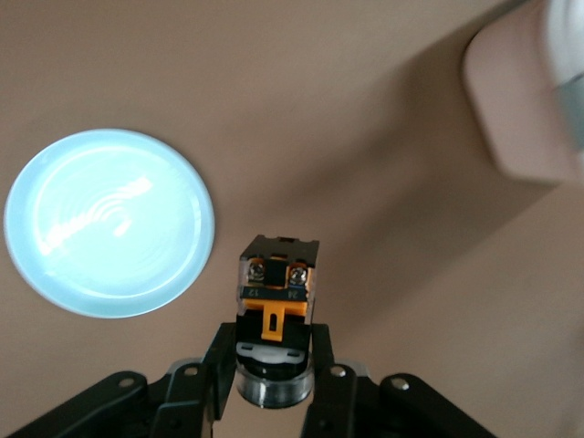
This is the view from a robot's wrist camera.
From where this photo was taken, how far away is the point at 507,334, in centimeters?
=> 51.7 cm
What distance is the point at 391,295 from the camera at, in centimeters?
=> 45.6 cm
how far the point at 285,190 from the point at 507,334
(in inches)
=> 15.8 in
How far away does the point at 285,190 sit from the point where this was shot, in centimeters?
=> 40.0 cm
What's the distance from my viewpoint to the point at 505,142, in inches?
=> 16.7 in
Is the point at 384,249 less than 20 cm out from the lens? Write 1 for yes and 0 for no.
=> 0
